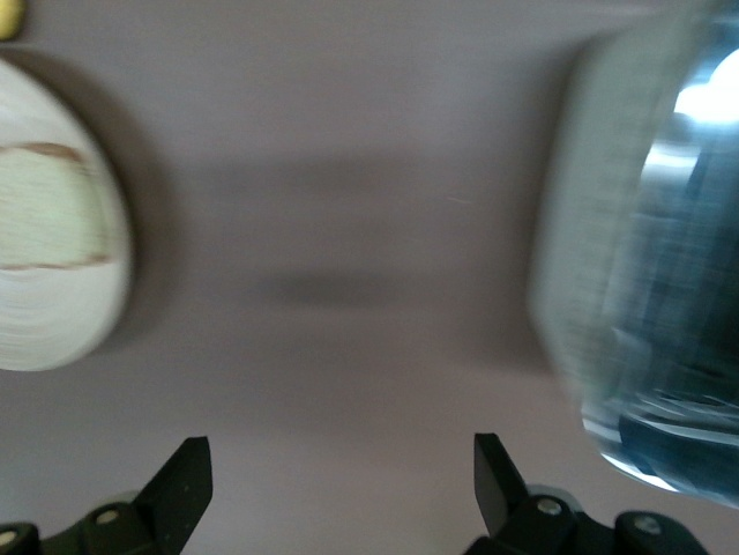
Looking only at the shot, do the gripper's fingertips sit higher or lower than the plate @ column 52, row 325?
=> lower
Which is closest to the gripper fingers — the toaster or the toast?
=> toaster
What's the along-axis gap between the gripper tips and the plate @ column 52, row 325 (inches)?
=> 11.6
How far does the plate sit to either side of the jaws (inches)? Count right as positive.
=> -12.4
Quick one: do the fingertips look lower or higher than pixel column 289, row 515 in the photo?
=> higher
